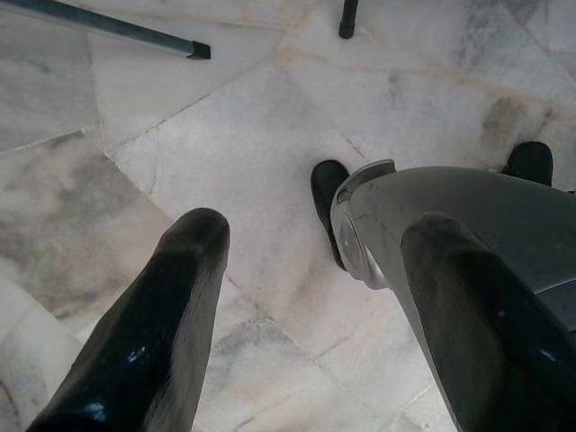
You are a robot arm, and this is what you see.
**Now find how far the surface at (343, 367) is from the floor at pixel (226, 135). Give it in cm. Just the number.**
45.3

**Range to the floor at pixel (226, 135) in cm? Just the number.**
59.3

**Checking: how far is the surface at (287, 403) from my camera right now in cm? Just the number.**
67.1

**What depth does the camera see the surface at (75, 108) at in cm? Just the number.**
59.0

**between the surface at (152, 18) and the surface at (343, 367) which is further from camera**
surface at (343, 367)

